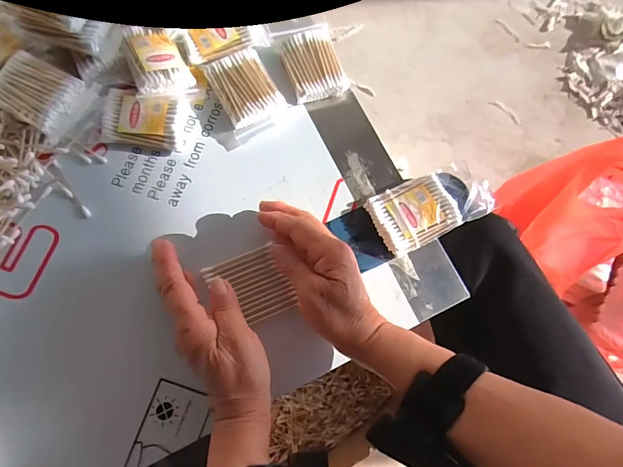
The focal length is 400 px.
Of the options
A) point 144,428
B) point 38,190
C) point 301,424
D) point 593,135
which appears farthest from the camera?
point 593,135

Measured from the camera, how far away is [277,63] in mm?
428

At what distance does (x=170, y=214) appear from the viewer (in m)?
0.388

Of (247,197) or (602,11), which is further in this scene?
(602,11)

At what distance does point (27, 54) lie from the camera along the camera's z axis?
1.238 feet

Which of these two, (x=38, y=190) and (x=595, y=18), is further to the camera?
(x=595, y=18)

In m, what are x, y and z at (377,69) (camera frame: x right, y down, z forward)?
(0.165, -0.411, 1.012)

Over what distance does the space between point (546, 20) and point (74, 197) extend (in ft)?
3.947

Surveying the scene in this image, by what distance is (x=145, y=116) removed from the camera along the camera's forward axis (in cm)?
39.2

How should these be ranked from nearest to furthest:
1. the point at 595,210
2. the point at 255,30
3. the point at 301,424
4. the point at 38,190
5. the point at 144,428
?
the point at 144,428, the point at 38,190, the point at 255,30, the point at 595,210, the point at 301,424

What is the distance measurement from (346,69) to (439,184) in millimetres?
720

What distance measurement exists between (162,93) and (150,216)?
12.5 centimetres

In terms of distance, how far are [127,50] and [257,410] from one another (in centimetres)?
36.0

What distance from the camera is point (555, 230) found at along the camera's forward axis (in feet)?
2.085

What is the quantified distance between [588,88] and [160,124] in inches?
41.66

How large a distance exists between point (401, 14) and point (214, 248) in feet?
3.186

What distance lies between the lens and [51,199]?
0.380 meters

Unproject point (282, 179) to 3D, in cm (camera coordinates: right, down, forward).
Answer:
(-2.9, -5.4, 40.8)

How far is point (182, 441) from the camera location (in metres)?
0.339

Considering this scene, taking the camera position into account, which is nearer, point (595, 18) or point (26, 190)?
point (26, 190)

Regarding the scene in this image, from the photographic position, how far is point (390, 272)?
0.390m

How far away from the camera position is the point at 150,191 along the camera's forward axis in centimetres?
39.2

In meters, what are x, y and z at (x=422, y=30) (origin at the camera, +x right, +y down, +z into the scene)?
(0.288, -0.526, 1.046)
